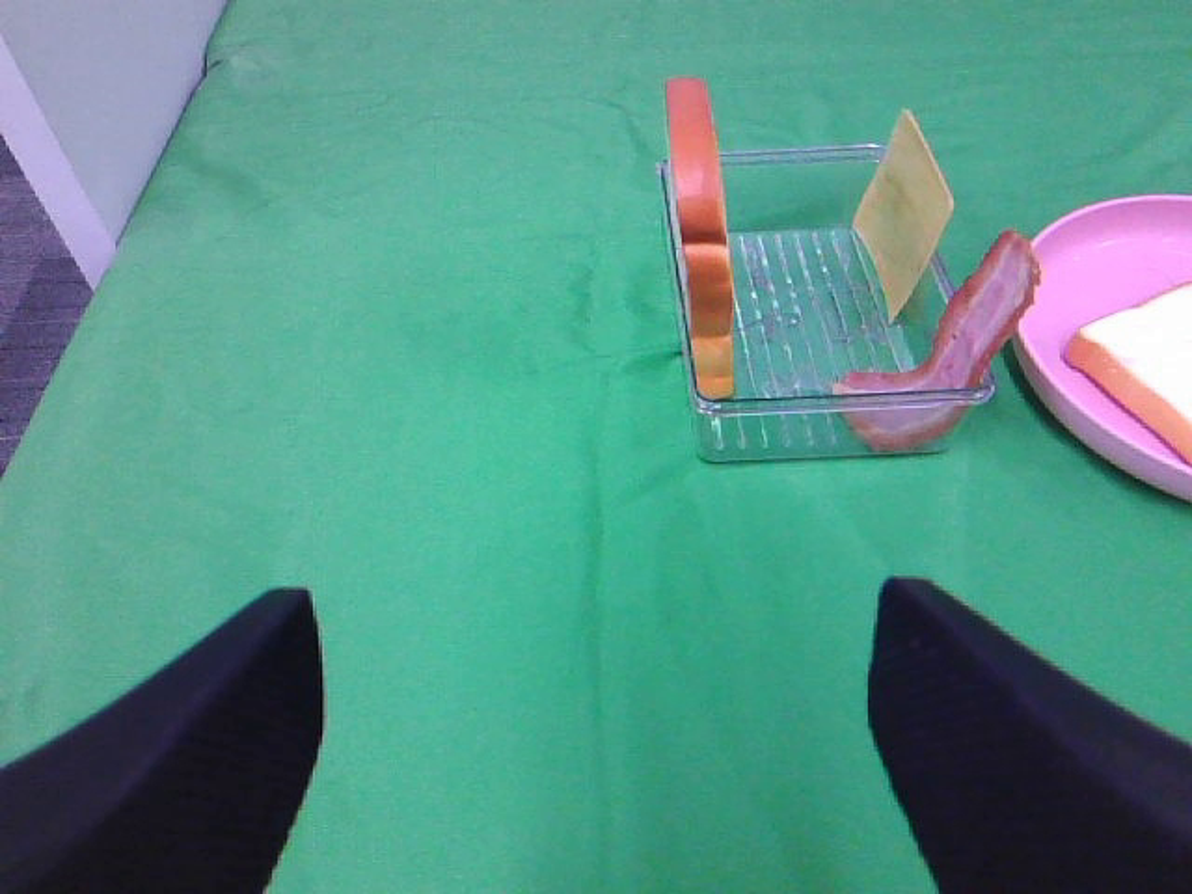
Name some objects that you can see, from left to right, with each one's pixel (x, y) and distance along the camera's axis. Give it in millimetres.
1. reddish brown object: [693, 142], 398 mm
2. tan rectangular card: [906, 207], 480 mm
3. reddish brown object: [984, 313], 411 mm
4. pink plate: [1097, 259], 517 mm
5. bread slice: [1140, 356], 443 mm

